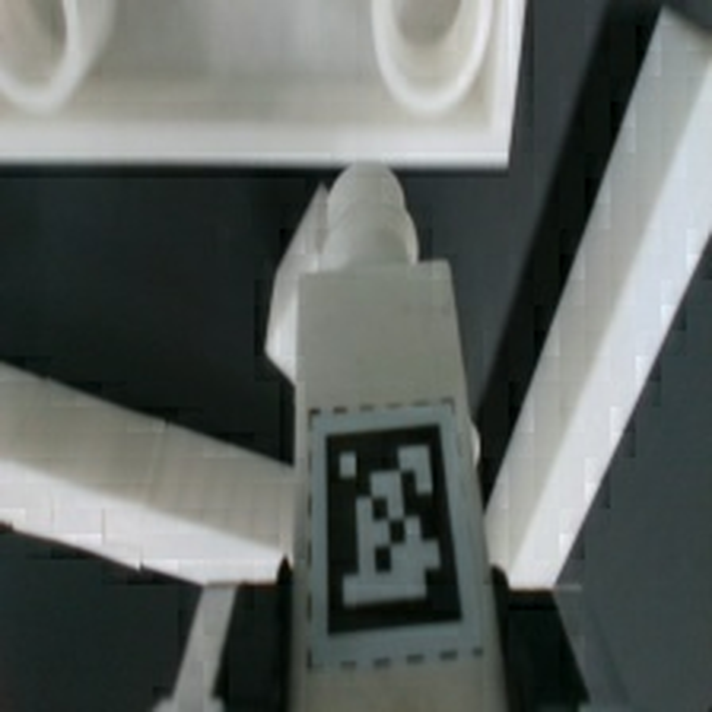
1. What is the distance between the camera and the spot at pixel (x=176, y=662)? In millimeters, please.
285 mm.
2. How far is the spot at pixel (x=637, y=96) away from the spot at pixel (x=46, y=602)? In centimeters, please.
30.5 cm.
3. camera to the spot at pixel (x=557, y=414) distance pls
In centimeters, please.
19.4 cm.
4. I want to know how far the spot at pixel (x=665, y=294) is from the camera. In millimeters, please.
168 mm.
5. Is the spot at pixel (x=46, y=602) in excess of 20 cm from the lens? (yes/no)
Yes.
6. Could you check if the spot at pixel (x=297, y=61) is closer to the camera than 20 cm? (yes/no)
Yes.
